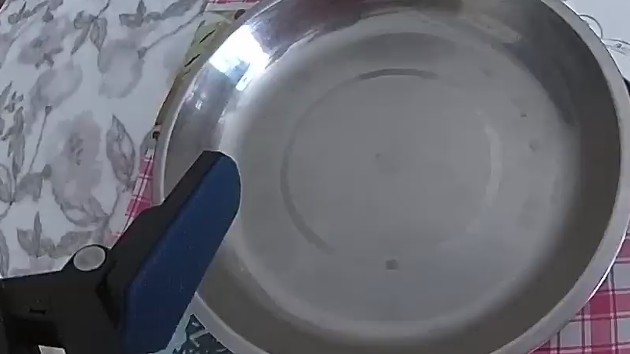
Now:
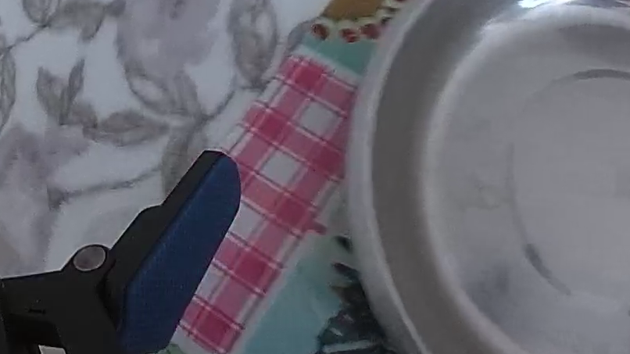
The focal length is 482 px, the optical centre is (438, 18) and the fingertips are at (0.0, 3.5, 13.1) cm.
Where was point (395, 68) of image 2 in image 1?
[169, 161]
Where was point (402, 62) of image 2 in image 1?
[173, 154]
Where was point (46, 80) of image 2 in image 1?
[22, 234]
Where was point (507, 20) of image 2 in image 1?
[255, 80]
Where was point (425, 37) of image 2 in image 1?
[191, 126]
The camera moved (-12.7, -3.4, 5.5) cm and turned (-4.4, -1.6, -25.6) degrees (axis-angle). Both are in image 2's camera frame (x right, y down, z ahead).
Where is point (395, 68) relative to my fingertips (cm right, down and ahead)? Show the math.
Match in image 1: (169, 161)
Lens distortion: too large to triangulate
Depth by eye ≈ 16.8 cm
Right of the camera = (x − centre x) × depth ÷ focal length = (395 − 438) × 16.8 ÷ 482 = -1.5 cm
Down from the camera = (y − centre y) × depth ÷ focal length = (68 − 18) × 16.8 ÷ 482 = 1.7 cm
Offset = (right, down, depth) − fingertips = (-1.5, 1.7, 16.8) − (0.0, 3.5, 13.1) = (-1.5, -1.8, 3.7) cm
Would closing now pinch that exact spot? no
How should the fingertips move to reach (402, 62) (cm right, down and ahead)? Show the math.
Match in image 1: (173, 154)
Lens distortion: too large to triangulate
Depth by eye ≈ 17.3 cm
Right of the camera = (x − centre x) × depth ÷ focal length = (402 − 438) × 17.3 ÷ 482 = -1.3 cm
Down from the camera = (y − centre y) × depth ÷ focal length = (62 − 18) × 17.3 ÷ 482 = 1.6 cm
Offset = (right, down, depth) − fingertips = (-1.3, 1.6, 17.3) − (0.0, 3.5, 13.1) = (-1.3, -1.9, 4.2) cm
Would closing now pinch that exact spot? no
